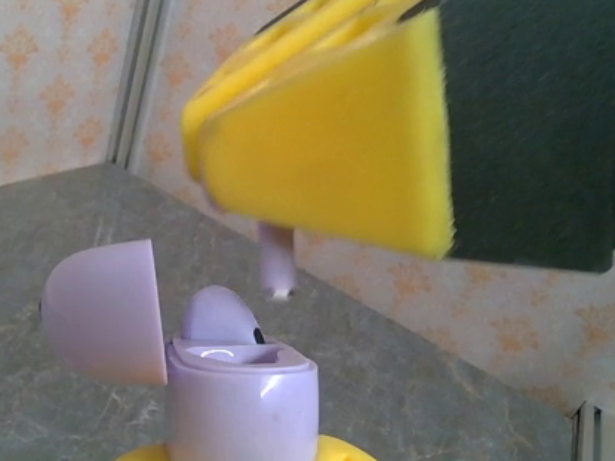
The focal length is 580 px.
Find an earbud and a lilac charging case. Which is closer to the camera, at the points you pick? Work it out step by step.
Earbud: at (218, 314), depth ≈ 9.8 cm
Lilac charging case: at (242, 392), depth ≈ 7.2 cm
Comparison: 7.2 < 9.8
Closer: lilac charging case
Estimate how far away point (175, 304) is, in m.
0.613
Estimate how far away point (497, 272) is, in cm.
69.3
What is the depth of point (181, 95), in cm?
85.2
